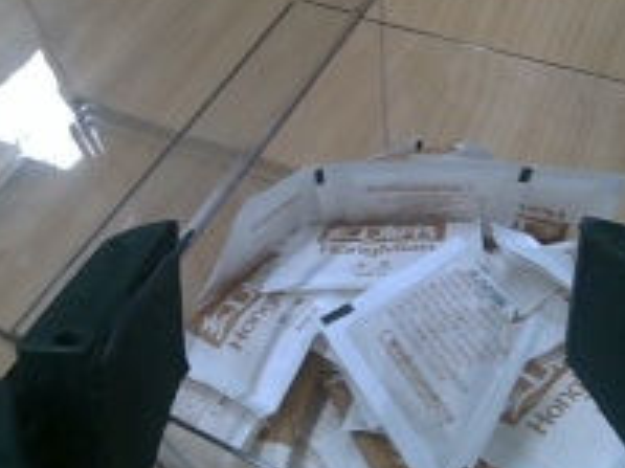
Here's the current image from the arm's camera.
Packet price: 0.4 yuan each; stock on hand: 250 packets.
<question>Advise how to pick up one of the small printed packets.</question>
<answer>Pinch it gently by an edge</answer>
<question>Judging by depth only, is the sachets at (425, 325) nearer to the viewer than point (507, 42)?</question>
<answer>yes</answer>
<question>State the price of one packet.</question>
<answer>0.4 yuan</answer>
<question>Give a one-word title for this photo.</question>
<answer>Packets</answer>
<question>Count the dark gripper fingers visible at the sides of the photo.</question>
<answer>There are two dark gripper fingers.</answer>
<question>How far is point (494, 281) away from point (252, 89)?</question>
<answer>89 mm</answer>
